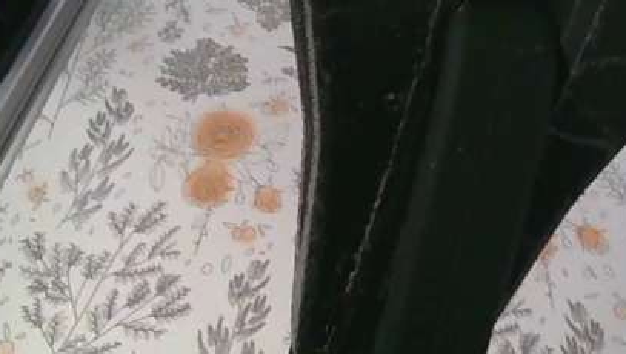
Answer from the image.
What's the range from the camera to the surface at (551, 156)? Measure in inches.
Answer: It's roughly 2.9 inches from the lens.
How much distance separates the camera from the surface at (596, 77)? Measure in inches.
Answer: The camera is 2.8 inches from the surface at (596, 77).
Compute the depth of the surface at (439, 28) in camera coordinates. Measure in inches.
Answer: About 2.6 inches from the camera.
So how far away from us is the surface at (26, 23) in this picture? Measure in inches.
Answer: The camera is 18.3 inches from the surface at (26, 23).
